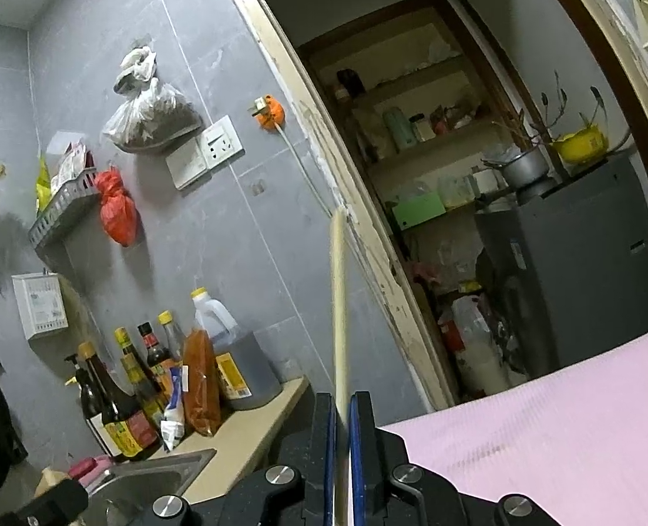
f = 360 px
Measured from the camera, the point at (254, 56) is 25 inches away.
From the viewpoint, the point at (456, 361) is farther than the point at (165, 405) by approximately 31 inches.
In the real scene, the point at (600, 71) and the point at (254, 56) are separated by 40 inches, point to point.
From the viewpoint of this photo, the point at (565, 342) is 35 inches away.
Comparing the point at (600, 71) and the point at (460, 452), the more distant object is the point at (600, 71).
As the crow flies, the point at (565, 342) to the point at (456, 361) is 26 inches.
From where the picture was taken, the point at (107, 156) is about 30 inches away.
